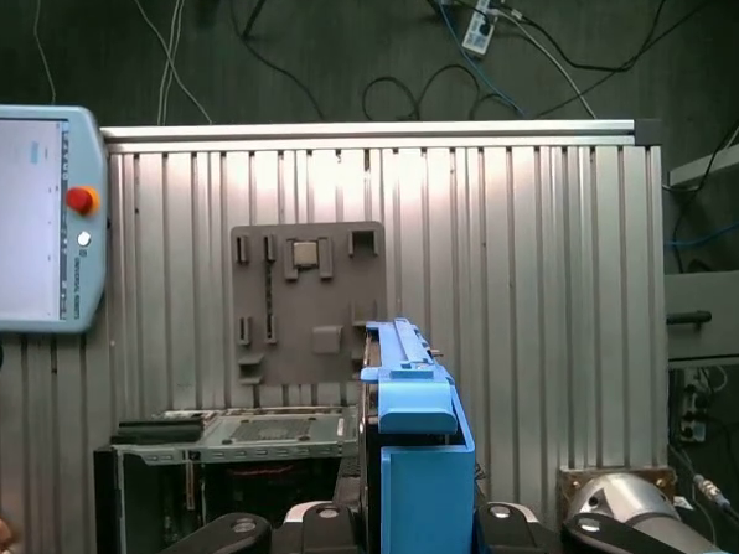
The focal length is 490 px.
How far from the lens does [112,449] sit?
503mm

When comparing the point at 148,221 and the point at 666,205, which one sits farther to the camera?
the point at 666,205

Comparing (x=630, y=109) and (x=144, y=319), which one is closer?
(x=144, y=319)

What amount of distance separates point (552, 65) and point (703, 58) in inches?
19.43

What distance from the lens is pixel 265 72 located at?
154.7 cm

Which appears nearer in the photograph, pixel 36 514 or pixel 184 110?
pixel 36 514

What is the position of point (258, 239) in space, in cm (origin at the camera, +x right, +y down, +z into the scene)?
(-15.0, -5.0, 67.2)

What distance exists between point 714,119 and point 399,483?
1.911 m

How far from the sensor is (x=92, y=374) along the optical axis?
0.673 metres

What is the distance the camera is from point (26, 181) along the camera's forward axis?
64.5 centimetres

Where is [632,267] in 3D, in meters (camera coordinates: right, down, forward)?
(0.373, -0.014, 0.691)

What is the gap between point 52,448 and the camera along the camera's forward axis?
66.8cm

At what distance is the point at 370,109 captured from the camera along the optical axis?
1549 mm

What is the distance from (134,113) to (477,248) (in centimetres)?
131.7

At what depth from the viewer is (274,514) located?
0.651 m

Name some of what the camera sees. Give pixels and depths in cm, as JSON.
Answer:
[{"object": "teach pendant", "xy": [27, 224], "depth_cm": 64.4}, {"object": "slatted table", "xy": [538, 273], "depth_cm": 68.9}]

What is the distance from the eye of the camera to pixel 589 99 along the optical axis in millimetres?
1561

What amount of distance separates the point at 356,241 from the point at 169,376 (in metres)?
0.318
